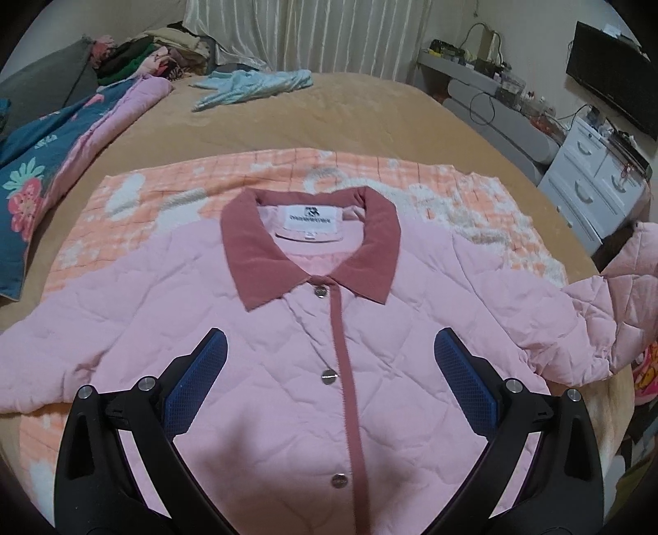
Prompt: Along the viewing direction, how far away is point <406, 282>? Roughly is fine. Reply in plain English.
Response: The z-distance from the camera to point <406, 282> is 11 in.

Prompt: Along the viewing direction, how far away is point <275, 291>? Roughly is fine. Reply in plain English.
Response: The z-distance from the camera to point <275, 291> is 10 in.

Prompt: Along the viewing direction, how far away is point <291, 57>? Roughly is fine. Reply in plain English.
Response: The z-distance from the camera to point <291, 57> is 70 in.

Prompt: Along the viewing direction, how far away is point <474, 185>? Roughly is fine. Reply in plain English.
Response: The z-distance from the camera to point <474, 185> is 19 in.

